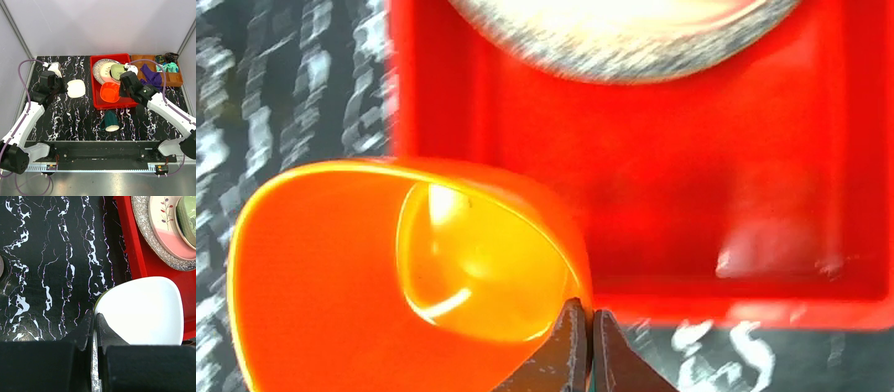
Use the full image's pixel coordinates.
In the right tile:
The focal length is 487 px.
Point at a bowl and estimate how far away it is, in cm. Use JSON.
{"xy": [381, 277], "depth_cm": 19.2}
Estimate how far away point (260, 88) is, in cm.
40.7
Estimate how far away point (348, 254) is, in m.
0.177
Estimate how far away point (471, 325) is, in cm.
20.8
